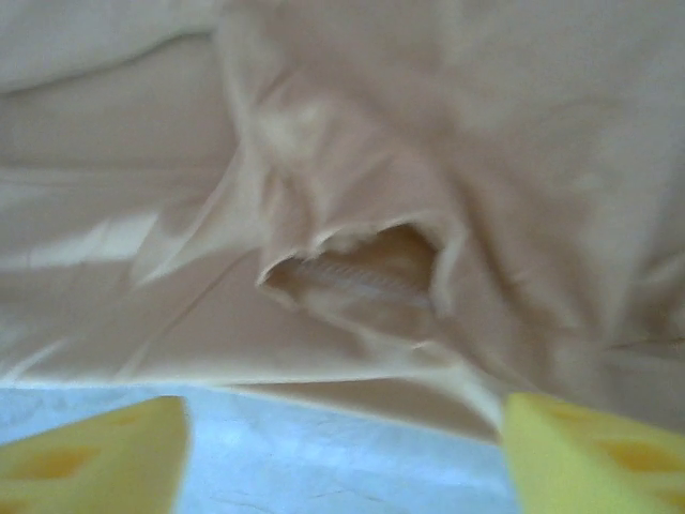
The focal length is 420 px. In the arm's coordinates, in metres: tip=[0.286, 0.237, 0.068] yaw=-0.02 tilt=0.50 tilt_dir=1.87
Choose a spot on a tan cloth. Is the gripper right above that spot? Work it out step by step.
Tan cloth: at (400, 209)
Going straight down, the gripper lands at: (370, 359)
Gap right in the picture ≈ 0.012 m
Gap up in the picture ≈ 0.051 m
Picture right, in the arm's axes = (cos(yaw), sin(yaw)) = (cos(-0.02), sin(-0.02)) = (1.000, -0.020)
Picture up, in the arm's axes = (-sin(yaw), cos(yaw)) = (0.020, 1.000)
Move = gap right × picture right + gap up × picture up = 0.012 × (1.000, -0.020) + 0.051 × (0.020, 1.000) = (0.013, 0.051) m
Goal = tip + move = (0.286, 0.237) + (0.013, 0.051) = (0.299, 0.288) m
Length of the move = √(0.013² + 0.051²) = 0.053 m
Lined up (within 0.02 m)? 0.053 ≥ 0.02, so no
